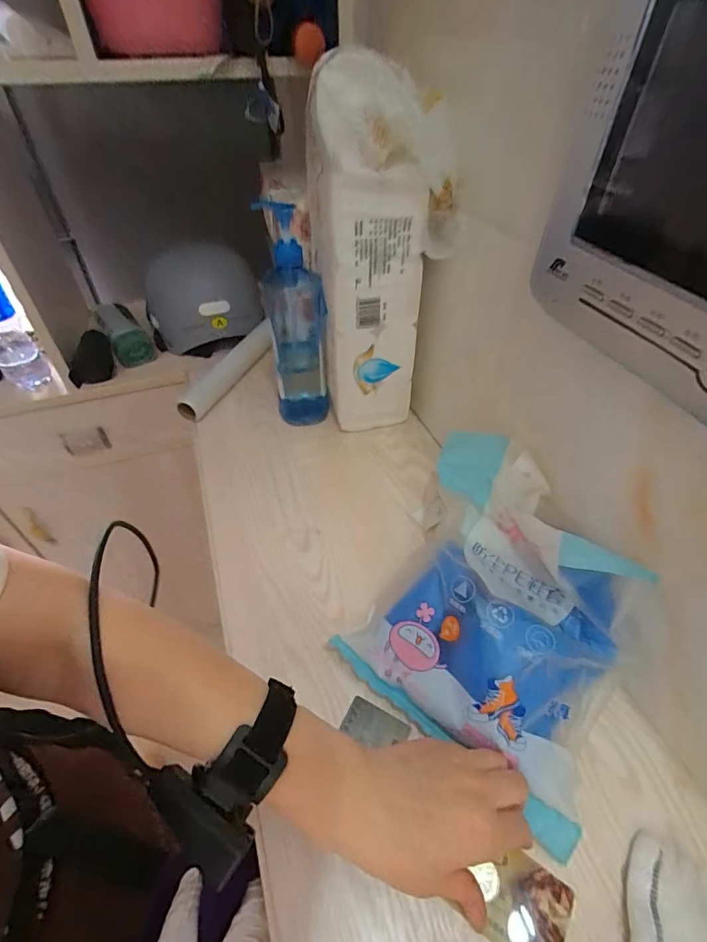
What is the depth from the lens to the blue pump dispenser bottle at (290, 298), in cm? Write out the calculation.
Opposite edges: (277, 201), (310, 426)
Actual span across the line of sight ≈ 31.6 cm
Apparent span = √((310 − 277)² + (426 − 201)²) = 227 px
Focal length ≈ 430 px
Depth = focal length × actual span / apparent span = 430 × 31.6 / 227 = 59.9 cm
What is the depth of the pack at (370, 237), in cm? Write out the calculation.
Opposite edges: (378, 53), (378, 429)
Actual span across the line of sight ≈ 47.1 cm
Apparent span = 429 − 53 = 376 px
Depth = focal length × actual span / apparent span = 430 × 47.1 / 376 = 53.9 cm
